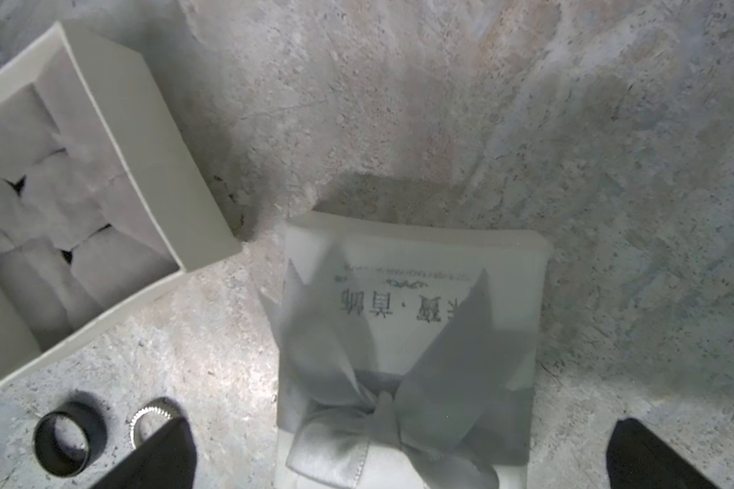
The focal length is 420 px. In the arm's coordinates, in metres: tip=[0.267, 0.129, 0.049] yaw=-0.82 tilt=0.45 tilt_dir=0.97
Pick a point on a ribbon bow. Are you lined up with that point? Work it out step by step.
Ribbon bow: pixel (449, 418)
Going straight down, the gripper lands at: (405, 403)
Gap right in the picture ≈ 0.012 m
Gap up in the picture ≈ -0.003 m
Picture right, in the arm's axes = (cos(yaw), sin(yaw)) = (cos(-0.82), sin(-0.82)) = (0.682, -0.731)
Picture up, in the arm's axes = (-sin(yaw), cos(yaw)) = (0.731, 0.682)
Move = gap right × picture right + gap up × picture up = 0.012 × (0.682, -0.731) + (-0.003) × (0.731, 0.682) = (0.006, -0.011) m
New position = tip + move = (0.267, 0.129) + (0.006, -0.011) = (0.273, 0.118) m
Length of the move = √(0.006² + (-0.011)²) = 0.013 m
Lined up (within 0.02 m)? 0.013 < 0.02, so yes
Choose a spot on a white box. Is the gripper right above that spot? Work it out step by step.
White box: pixel (110, 67)
Going straight down, the gripper lands at: (405, 403)
Gap right in the picture ≈ -0.091 m
Gap up in the picture ≈ 0.088 m
Picture right, in the arm's axes = (cos(yaw), sin(yaw)) = (cos(-0.82), sin(-0.82)) = (0.682, -0.731)
Picture up, in the arm's axes = (-sin(yaw), cos(yaw)) = (0.731, 0.682)
Move = gap right × picture right + gap up × picture up = -0.091 × (0.682, -0.731) + 0.088 × (0.731, 0.682) = (0.002, 0.127) m
New position = tip + move = (0.267, 0.129) + (0.002, 0.127) = (0.269, 0.256) m
Length of the move = √(0.002² + 0.127²) = 0.127 m
Lined up (within 0.02 m)? 0.127 ≥ 0.02, so no
